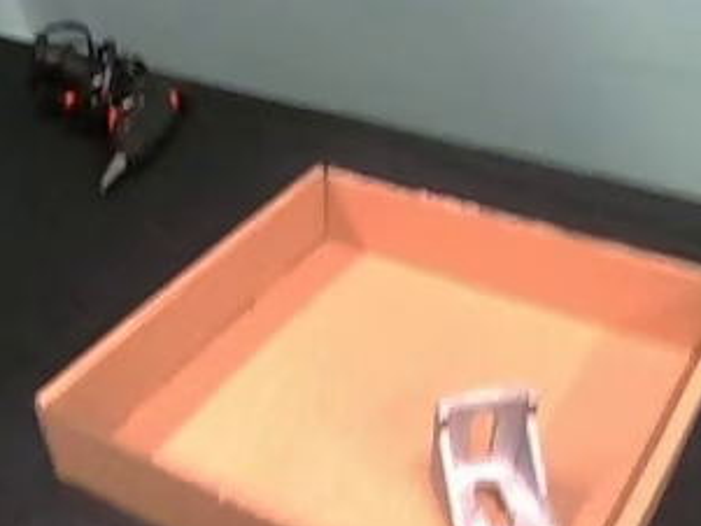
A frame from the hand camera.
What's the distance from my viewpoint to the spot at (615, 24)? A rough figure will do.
0.78 m
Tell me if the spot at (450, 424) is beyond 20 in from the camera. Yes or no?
no
